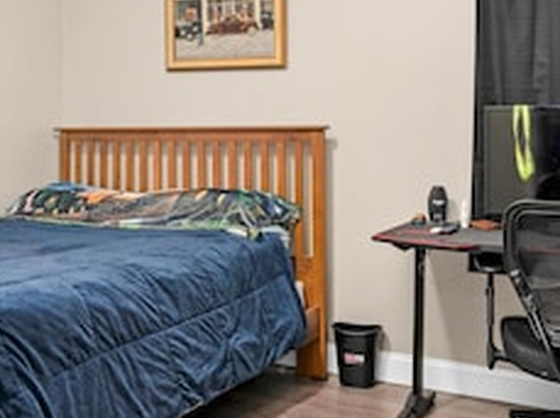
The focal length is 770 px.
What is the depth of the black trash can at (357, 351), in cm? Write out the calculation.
Edge pixels: (357, 323), (357, 388)
Real size: about 30.3 cm
Apparent size = 388 - 323 = 65 px
Distance = focal length * real size / apparent size = 770 * 30.3 / 65 = 358.9 cm
